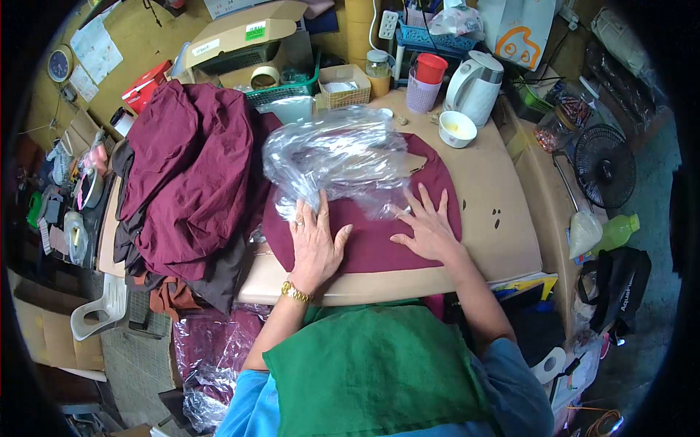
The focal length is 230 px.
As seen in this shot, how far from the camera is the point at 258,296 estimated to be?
0.42 metres

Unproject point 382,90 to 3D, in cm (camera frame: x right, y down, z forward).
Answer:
(10.7, -39.9, 59.2)

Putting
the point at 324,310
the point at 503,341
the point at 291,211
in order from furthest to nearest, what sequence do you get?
the point at 324,310
the point at 291,211
the point at 503,341

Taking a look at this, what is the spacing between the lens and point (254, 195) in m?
0.43

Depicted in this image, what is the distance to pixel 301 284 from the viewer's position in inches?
13.63

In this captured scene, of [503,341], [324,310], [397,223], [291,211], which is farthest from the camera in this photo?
[324,310]

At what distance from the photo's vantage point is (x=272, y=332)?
1.077 feet

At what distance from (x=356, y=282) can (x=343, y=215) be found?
139 mm

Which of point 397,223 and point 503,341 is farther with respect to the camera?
point 397,223

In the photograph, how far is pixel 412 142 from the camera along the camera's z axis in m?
0.48

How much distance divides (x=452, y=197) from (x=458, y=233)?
8.3 cm

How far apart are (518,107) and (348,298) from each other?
885 millimetres

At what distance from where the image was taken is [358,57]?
0.61 m

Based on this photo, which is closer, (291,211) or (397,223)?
(291,211)

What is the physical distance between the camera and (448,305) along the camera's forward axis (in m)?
0.59

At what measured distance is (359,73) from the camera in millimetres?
571

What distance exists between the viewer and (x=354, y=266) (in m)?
0.43

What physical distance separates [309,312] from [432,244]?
0.30 metres

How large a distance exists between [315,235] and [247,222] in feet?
0.52

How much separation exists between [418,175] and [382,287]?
0.819ft

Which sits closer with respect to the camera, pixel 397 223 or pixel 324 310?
pixel 397 223

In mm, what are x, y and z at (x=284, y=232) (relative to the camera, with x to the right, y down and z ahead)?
(-116, 20, 406)

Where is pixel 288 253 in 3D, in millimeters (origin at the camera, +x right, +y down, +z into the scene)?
(-105, 57, 395)
